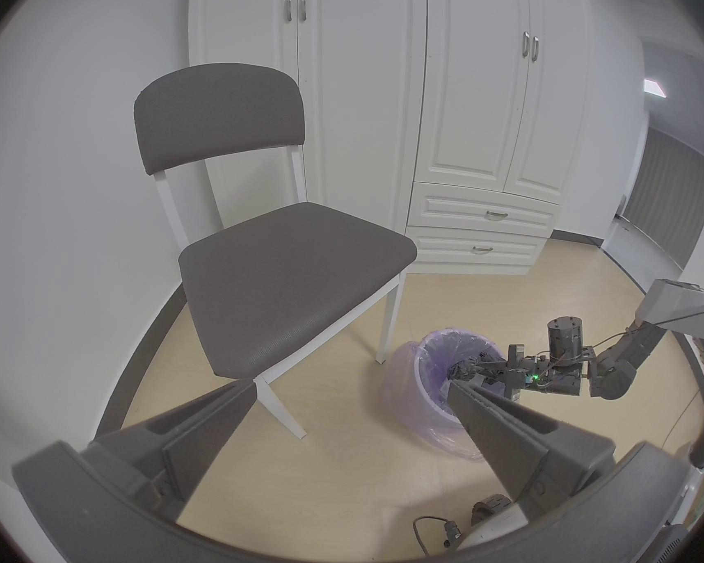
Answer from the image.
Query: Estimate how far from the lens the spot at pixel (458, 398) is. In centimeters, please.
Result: 8.1 cm
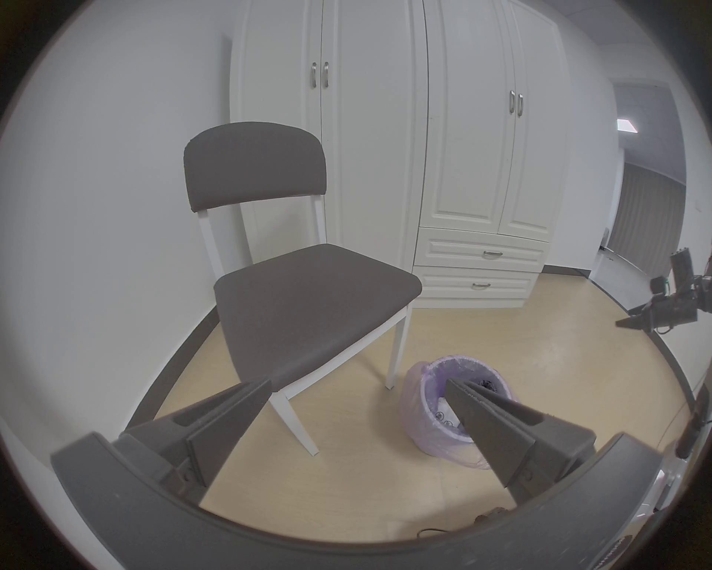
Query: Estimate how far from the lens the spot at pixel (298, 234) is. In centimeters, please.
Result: 82.0 cm
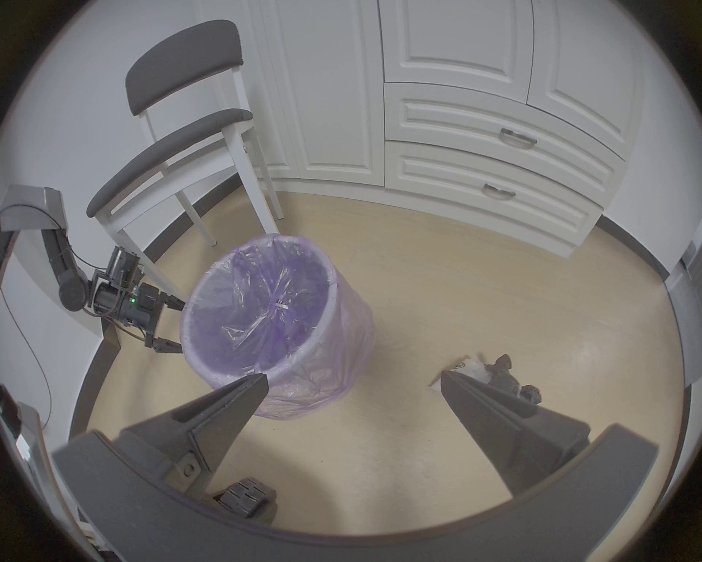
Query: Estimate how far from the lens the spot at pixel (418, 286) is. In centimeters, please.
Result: 49.8 cm
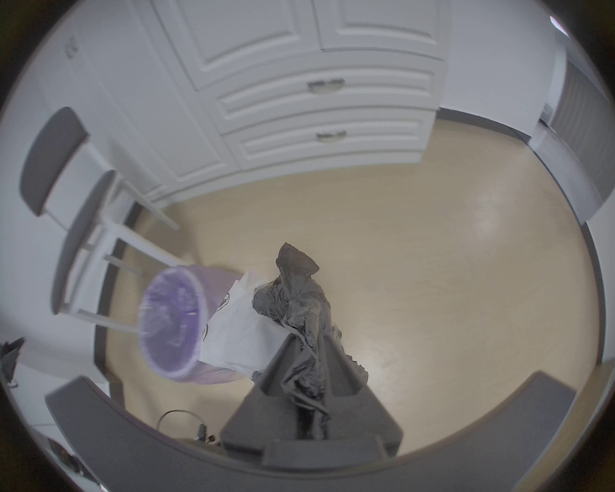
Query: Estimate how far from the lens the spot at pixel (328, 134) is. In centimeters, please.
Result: 52.9 cm
